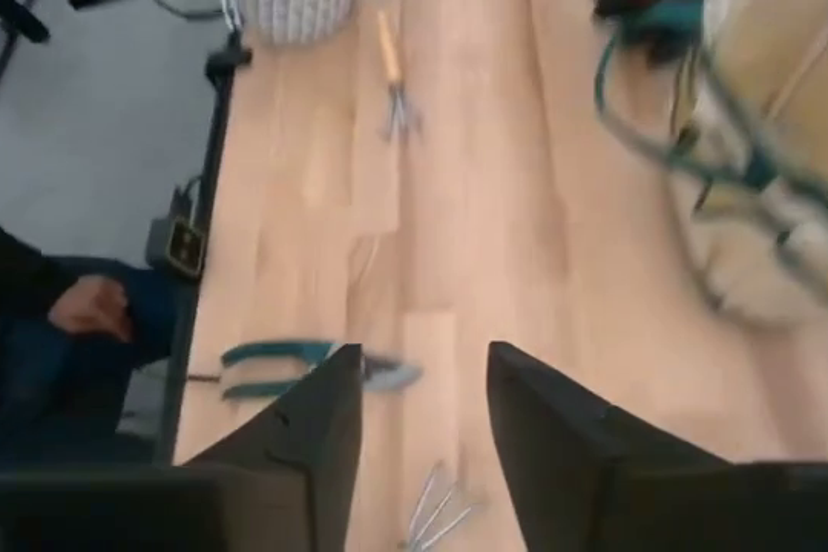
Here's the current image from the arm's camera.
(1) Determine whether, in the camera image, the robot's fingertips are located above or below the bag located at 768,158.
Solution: The robot's fingertips appear below the bag located at 768,158 in the camera image.
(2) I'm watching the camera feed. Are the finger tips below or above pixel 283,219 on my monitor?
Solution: The finger tips appear below pixel 283,219 in the image.
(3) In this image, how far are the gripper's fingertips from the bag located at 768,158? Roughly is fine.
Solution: Something like 246 mm.
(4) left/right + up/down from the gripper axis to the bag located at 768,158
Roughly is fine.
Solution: Move 186 mm right and 25 mm up.
